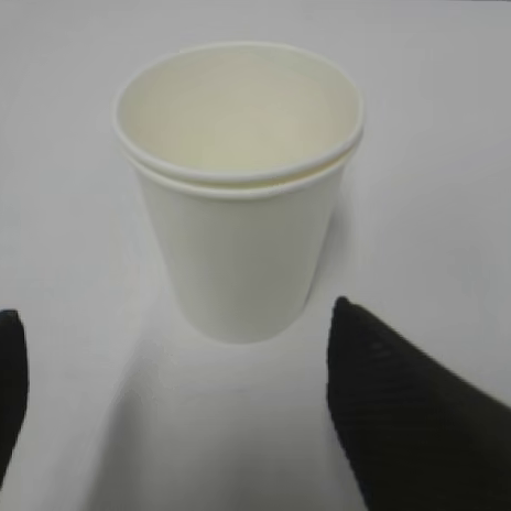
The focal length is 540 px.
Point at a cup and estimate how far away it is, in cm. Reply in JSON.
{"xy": [239, 133], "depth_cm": 19.4}
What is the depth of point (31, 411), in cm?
19.4
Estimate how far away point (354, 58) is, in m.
0.346
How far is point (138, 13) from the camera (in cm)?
42.3
